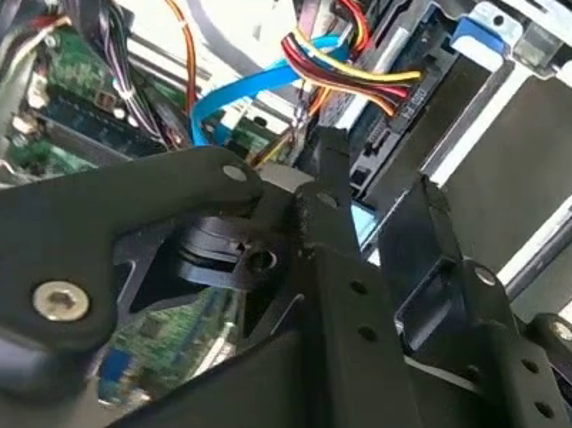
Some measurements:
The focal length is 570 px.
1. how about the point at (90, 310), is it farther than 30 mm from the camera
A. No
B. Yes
B
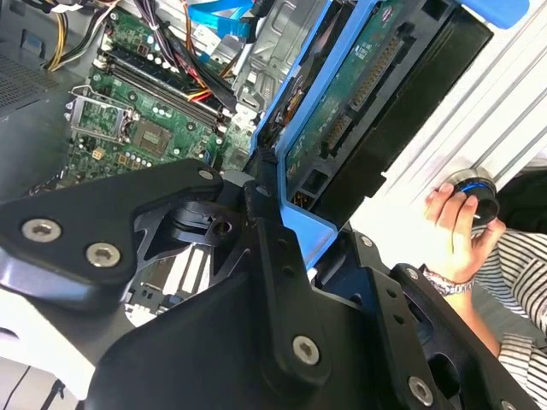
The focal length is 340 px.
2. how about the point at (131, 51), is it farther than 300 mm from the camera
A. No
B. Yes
B
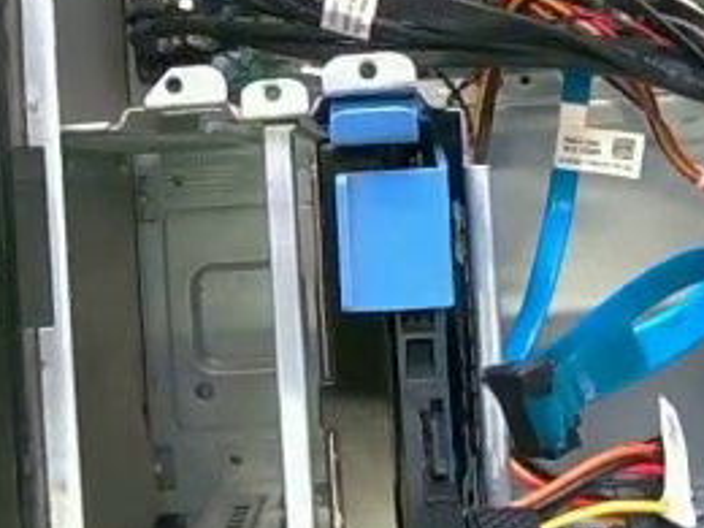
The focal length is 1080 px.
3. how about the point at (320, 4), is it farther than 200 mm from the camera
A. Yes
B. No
A
